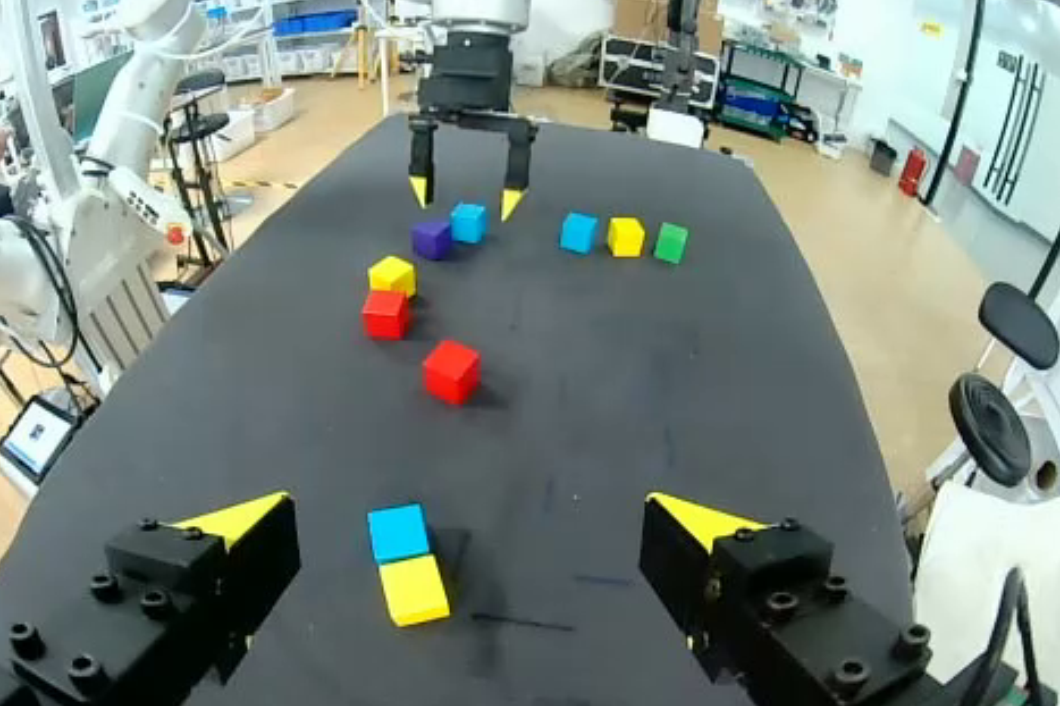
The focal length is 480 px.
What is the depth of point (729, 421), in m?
0.339
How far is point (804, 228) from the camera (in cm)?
215.3
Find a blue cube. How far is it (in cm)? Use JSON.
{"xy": [398, 530], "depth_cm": 24.4}
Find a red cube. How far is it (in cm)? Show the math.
Position in the image: (455, 366)
Opposite edges: (439, 398), (464, 347)
Apparent size = sqrt((464 - 439)^2 + (398 - 347)^2) = 57 px
Real size ≈ 4.1 cm
Depth = focal length * real size / apparent size = 480 * 4.1 / 57 = 34.5 cm
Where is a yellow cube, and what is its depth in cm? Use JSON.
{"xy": [414, 589], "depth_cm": 22.0}
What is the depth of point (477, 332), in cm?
40.6
